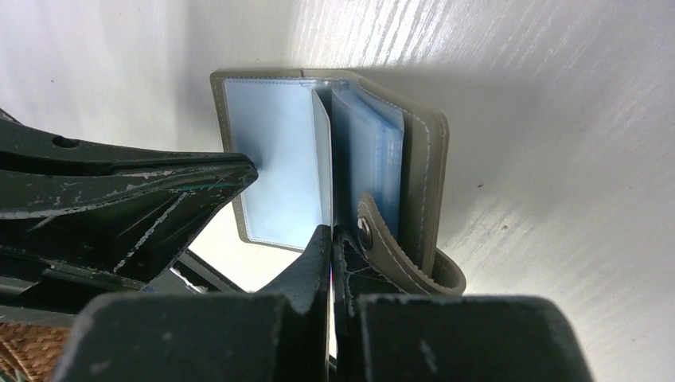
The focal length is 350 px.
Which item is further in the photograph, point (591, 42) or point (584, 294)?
point (584, 294)

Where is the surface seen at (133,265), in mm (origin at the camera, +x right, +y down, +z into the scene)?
(-97, 35, 163)

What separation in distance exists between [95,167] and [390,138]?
123 mm

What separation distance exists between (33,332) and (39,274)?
1.725ft

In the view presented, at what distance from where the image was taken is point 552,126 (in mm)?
116

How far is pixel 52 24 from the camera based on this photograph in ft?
0.76

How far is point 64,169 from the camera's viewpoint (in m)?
0.14

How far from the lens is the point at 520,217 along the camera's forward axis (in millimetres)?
135

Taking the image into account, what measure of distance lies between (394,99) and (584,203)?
78 millimetres

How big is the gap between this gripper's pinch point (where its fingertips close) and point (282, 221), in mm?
56

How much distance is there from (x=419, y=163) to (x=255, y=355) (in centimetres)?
7.9

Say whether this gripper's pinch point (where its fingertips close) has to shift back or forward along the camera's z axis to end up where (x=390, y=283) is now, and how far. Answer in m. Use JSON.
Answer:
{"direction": "back", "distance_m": 0.065}

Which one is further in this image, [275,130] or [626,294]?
[275,130]

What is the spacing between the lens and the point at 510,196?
134 millimetres

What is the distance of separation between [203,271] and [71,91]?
0.17 m

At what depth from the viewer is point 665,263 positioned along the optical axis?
118mm

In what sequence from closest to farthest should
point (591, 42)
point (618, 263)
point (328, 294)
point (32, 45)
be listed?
point (328, 294)
point (591, 42)
point (618, 263)
point (32, 45)

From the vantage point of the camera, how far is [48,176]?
0.13 m

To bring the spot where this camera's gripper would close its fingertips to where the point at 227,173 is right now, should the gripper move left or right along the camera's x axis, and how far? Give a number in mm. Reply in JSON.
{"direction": "left", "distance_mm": 51}

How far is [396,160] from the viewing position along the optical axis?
10.4 centimetres

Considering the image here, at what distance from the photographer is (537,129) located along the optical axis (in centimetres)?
11.9

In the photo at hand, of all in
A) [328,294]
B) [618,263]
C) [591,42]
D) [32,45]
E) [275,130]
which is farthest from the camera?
[32,45]

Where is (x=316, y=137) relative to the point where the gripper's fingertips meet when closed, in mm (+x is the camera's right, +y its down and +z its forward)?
(-7, -42, 10)

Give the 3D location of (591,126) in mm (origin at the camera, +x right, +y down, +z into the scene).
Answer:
(83, -21, 111)

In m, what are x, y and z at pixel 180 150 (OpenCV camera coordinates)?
(-0.102, -0.027, 0.225)

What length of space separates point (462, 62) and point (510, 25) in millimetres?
18

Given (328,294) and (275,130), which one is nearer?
(328,294)
